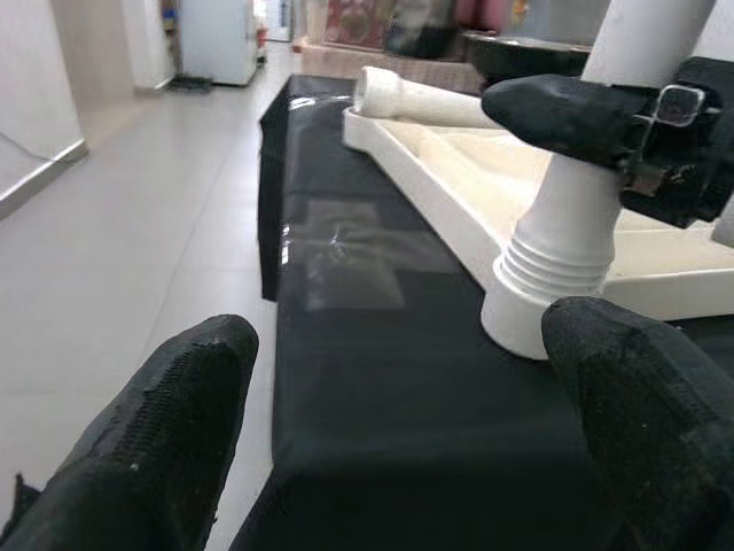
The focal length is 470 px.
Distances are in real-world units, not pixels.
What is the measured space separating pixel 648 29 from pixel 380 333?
0.185 metres

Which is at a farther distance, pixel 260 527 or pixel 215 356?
pixel 260 527

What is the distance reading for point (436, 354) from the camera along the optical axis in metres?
0.255

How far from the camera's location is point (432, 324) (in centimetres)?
27.6

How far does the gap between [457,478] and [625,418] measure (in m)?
0.148

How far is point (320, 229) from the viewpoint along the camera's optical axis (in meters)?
0.365

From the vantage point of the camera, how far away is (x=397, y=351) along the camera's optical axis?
253 mm

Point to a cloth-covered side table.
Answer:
(368, 57)

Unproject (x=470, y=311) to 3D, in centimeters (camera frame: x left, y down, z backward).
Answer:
(-6.6, 2.2, -29.0)

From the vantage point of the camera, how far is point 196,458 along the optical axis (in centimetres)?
7.0

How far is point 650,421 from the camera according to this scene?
0.067m

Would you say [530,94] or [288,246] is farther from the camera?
[288,246]

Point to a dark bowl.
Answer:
(522, 52)

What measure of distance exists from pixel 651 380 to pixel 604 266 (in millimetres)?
169

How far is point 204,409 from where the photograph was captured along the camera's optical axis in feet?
0.243

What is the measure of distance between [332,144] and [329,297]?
305 mm

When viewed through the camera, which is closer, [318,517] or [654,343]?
[654,343]

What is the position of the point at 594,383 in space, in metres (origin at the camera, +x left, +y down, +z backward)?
(-0.040, 0.019, -0.080)

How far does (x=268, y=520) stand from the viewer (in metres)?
0.203
